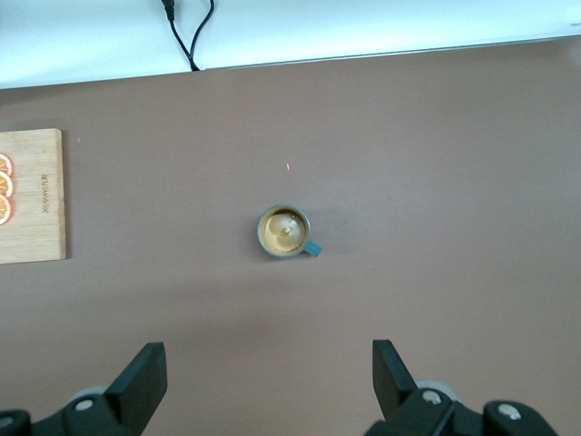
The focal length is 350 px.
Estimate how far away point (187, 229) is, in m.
0.630
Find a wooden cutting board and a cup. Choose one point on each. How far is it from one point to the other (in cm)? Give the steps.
Wooden cutting board: pixel (33, 231), depth ≈ 61.5 cm
Cup: pixel (283, 229), depth ≈ 61.8 cm
Gap in the image plane ≈ 44.3 cm
Depth gap = 61.8 - 61.5 = 0.3 cm
Distance = √(gap in the image plane² + depth gap²) = √(44.3² + 0.3²) = 44.3 cm
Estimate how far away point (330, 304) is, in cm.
61.9
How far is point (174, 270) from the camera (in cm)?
62.7
